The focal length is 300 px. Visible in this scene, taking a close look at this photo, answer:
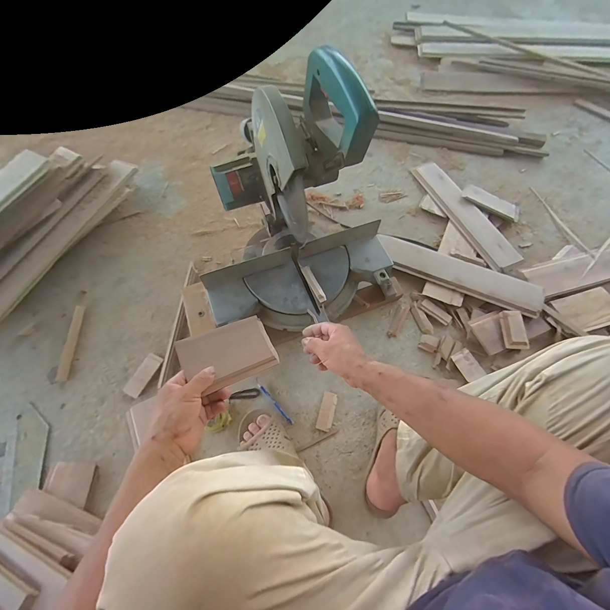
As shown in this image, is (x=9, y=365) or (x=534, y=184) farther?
(x=534, y=184)

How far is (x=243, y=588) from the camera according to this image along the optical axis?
7.34 inches

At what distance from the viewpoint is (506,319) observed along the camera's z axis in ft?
2.418

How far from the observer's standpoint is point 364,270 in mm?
721

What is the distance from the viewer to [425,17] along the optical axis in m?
1.357

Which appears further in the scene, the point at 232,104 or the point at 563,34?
the point at 563,34

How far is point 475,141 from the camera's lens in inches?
41.99

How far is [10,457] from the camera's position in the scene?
25.01 inches

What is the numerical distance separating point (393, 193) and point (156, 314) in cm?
80.0

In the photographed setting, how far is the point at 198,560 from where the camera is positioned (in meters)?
0.180

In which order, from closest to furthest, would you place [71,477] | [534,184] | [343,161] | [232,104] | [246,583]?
[246,583] < [343,161] < [71,477] < [534,184] < [232,104]

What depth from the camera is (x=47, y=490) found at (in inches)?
23.55

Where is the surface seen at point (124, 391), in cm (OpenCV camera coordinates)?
(-42.3, 20.1, 69.4)

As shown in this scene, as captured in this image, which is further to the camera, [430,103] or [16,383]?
[430,103]

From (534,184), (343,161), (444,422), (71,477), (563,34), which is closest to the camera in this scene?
(444,422)

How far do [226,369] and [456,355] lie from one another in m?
0.564

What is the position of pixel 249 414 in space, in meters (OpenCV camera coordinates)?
(-0.127, 0.248, 0.673)

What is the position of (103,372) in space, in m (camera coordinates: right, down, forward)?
(-0.488, 0.163, 0.717)

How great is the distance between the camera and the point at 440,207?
3.038 ft

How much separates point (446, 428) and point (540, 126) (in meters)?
1.332

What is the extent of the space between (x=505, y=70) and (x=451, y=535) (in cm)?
161.1

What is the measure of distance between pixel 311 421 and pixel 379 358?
0.745 feet

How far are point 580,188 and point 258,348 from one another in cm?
115.6
